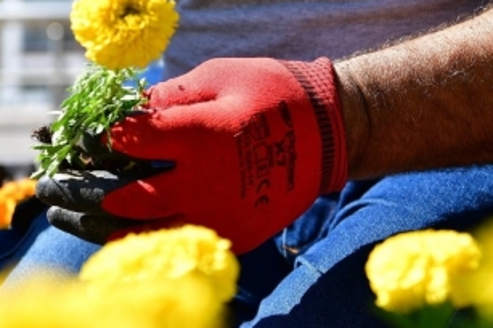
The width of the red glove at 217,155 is 107 mm.
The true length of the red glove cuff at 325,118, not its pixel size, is 79 mm.
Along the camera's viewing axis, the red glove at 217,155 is 1034 mm out.
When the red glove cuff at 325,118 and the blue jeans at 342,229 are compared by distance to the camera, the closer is the red glove cuff.
